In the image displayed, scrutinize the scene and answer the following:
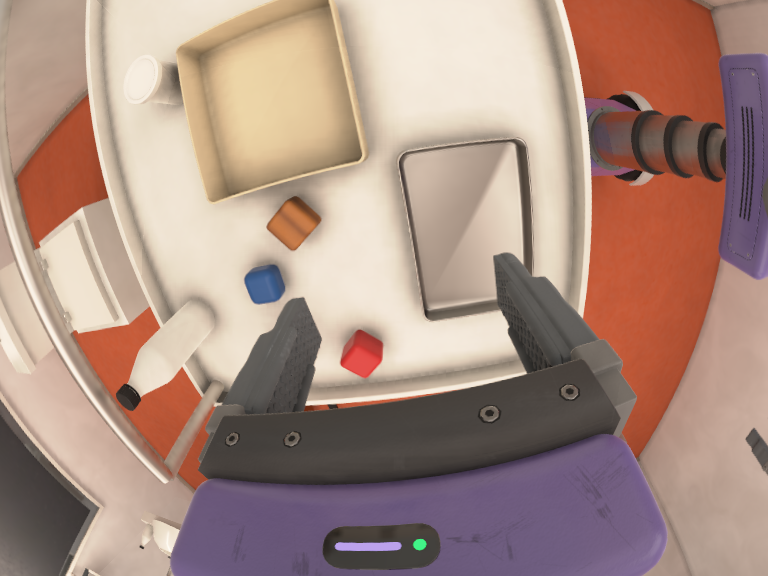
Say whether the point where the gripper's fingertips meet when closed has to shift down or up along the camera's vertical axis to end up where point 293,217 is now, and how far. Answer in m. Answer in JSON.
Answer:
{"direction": "up", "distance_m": 0.090}

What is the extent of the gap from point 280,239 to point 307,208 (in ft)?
0.169

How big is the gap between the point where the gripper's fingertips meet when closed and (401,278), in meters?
0.275

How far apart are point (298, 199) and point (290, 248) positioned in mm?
63

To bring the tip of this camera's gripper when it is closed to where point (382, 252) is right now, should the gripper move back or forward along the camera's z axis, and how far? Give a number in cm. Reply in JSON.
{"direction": "forward", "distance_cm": 25.8}

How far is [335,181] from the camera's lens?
371 mm

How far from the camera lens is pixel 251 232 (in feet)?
1.323

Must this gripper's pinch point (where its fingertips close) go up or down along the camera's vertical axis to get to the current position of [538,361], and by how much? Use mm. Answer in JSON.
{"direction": "down", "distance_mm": 19}

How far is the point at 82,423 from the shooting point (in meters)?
1.474

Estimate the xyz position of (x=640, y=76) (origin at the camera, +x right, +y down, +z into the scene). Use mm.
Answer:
(1154, -952, 807)

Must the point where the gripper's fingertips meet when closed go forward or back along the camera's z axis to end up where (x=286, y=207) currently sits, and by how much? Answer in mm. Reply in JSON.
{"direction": "forward", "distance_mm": 194}

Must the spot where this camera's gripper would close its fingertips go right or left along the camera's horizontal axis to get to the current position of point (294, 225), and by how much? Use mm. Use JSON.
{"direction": "left", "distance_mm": 117}

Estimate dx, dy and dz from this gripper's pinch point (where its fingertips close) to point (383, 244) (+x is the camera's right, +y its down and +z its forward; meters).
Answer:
(-0.010, -0.064, 0.253)

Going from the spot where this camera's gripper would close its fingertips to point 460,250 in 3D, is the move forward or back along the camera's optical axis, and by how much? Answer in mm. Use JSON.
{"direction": "forward", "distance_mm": 247}

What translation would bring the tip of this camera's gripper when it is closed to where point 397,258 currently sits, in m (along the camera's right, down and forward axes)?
(0.009, -0.046, 0.261)

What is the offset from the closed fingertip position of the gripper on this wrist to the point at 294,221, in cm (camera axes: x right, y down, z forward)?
(-11.6, -8.6, 20.2)

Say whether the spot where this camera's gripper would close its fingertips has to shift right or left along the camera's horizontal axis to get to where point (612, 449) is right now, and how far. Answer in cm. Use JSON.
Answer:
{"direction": "right", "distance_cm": 3.1}

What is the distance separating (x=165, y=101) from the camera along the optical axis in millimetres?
280

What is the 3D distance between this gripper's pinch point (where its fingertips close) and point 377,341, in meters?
0.316

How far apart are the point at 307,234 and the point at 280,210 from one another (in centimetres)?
4.5
